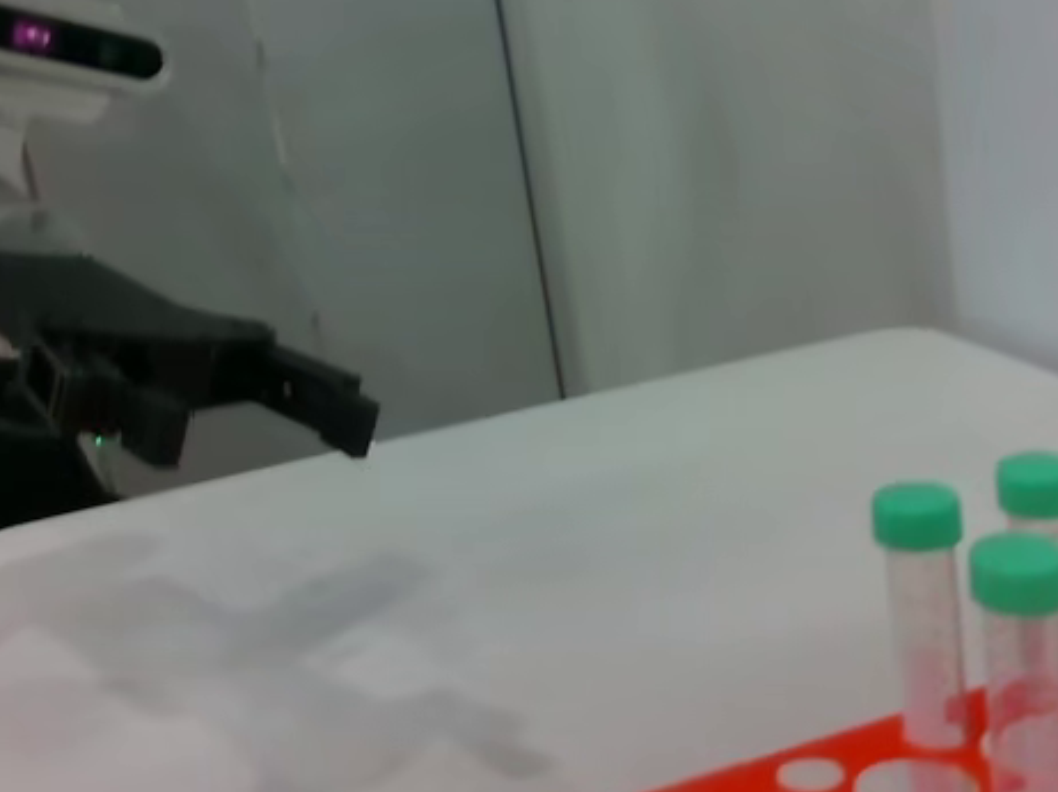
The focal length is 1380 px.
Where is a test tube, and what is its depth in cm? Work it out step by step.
Location: (914, 516)
Edge pixels: (915, 483), (925, 746)
Apparent size = sqrt((925 - 915)**2 + (746 - 483)**2) = 263 px
Physical size ~ 6.8 cm
Depth = focal length * physical size / apparent size = 1380 * 6.8 / 263 = 35.7 cm
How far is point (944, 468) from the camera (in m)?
0.73
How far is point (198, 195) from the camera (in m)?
2.07
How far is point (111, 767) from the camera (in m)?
0.54
